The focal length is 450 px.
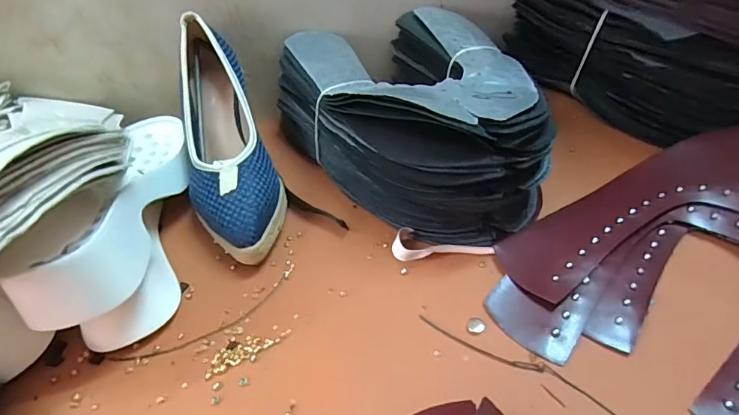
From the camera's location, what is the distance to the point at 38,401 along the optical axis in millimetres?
312

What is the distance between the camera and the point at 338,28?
51.3cm

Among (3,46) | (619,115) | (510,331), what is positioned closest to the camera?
(510,331)

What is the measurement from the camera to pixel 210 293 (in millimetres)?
366

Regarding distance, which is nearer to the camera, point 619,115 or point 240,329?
point 240,329

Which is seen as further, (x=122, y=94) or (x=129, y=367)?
(x=122, y=94)

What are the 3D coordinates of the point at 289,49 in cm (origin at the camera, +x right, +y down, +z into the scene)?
(-8.3, -16.5, 47.1)

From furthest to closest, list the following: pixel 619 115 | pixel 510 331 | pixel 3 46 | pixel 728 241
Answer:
1. pixel 619 115
2. pixel 3 46
3. pixel 728 241
4. pixel 510 331

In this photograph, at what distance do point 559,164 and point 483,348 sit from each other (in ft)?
0.741

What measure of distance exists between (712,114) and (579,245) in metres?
0.200

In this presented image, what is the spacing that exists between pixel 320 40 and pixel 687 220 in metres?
0.382

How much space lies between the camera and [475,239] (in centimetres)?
37.3

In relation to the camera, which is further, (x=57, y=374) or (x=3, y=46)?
(x=3, y=46)

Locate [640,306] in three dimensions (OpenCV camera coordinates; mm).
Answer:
(195, 72, 320)

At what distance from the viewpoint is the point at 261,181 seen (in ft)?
1.264

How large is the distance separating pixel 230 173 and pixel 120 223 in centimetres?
9.0

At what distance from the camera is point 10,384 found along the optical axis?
316 millimetres

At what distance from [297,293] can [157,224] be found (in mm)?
164

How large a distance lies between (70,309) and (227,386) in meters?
0.111

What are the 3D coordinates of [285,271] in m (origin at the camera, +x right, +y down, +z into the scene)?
(-0.069, 0.053, 0.376)

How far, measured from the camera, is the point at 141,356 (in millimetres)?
331

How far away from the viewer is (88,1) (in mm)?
411

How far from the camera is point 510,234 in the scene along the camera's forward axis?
0.374m
